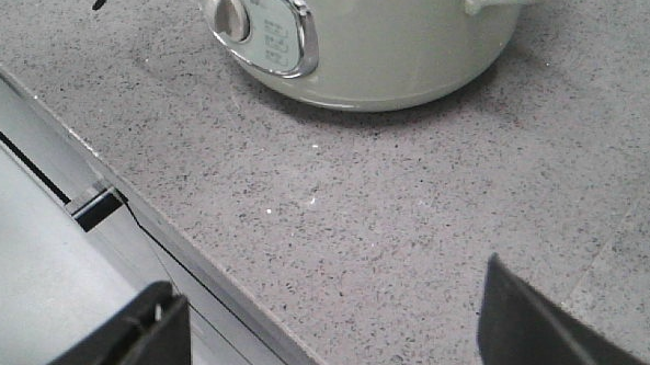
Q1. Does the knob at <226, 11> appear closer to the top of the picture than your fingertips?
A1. Yes.

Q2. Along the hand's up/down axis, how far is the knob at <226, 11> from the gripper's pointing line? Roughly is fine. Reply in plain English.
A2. To bring the jaws onto the knob at <226, 11> vertically in the wrist view, the gripper should travel 4 cm up.

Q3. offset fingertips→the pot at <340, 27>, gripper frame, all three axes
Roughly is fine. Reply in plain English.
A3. The hand-frame displacement from the fingertips to the pot at <340, 27> is 1 cm right, 4 cm up and 23 cm forward.

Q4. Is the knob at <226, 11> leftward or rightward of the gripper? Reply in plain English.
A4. To reach the knob at <226, 11>, the hand has to go left.

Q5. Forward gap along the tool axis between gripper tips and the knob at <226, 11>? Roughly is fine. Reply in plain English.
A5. The forward distance from the fingertips along the gripper's pointing direction to the knob at <226, 11> is 26 cm.

